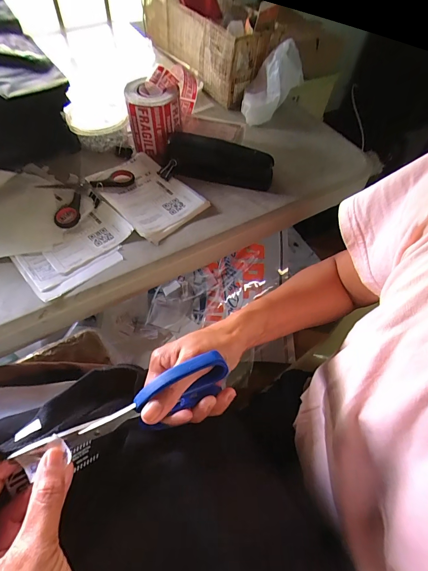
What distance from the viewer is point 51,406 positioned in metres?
0.239

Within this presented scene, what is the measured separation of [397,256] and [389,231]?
35mm

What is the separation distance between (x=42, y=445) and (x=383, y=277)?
31.8cm

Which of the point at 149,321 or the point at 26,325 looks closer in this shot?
the point at 26,325

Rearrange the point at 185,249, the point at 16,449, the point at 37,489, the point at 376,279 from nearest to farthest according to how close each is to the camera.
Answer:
the point at 37,489 < the point at 16,449 < the point at 376,279 < the point at 185,249

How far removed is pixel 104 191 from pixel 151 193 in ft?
0.206

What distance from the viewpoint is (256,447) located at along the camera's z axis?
0.414m

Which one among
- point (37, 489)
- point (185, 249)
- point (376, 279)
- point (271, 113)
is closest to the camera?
point (37, 489)

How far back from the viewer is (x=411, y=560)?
0.222m

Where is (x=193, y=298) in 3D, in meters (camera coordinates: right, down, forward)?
(-0.041, 0.026, 0.630)

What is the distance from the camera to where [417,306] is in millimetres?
212

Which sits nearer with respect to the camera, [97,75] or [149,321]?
[149,321]

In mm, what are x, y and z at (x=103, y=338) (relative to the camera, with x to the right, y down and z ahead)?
(-209, 99, 592)

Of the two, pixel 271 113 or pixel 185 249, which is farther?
pixel 271 113

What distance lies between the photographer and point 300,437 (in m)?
0.403

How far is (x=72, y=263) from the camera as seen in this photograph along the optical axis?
368mm

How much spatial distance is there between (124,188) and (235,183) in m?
0.159

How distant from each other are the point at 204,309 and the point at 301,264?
0.718 meters

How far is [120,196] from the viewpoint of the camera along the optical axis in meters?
0.431

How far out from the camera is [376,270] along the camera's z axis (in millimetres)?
307

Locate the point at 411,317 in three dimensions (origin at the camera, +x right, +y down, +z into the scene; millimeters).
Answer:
(137, 22, 217)

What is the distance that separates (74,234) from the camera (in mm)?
398

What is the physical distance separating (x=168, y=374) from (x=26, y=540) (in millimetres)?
120
